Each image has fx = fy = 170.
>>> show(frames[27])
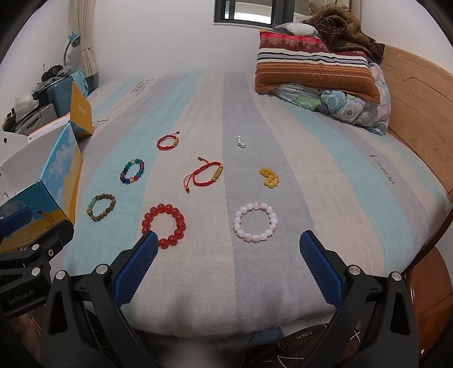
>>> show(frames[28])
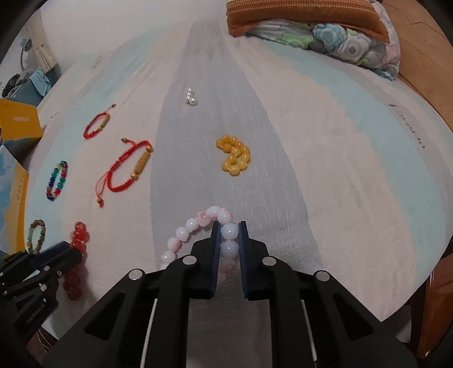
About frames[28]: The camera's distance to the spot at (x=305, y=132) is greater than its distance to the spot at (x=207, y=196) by 0.042 m.
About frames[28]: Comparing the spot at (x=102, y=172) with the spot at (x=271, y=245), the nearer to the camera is the spot at (x=271, y=245).
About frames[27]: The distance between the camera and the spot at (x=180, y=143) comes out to 0.416 m.
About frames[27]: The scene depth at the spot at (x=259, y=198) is 0.306 m.
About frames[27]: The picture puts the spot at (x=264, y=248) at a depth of 0.238 m.
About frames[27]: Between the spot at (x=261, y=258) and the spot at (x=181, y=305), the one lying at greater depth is the spot at (x=261, y=258).
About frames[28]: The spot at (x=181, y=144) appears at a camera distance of 0.197 m.
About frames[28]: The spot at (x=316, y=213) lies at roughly 0.151 m from the camera.
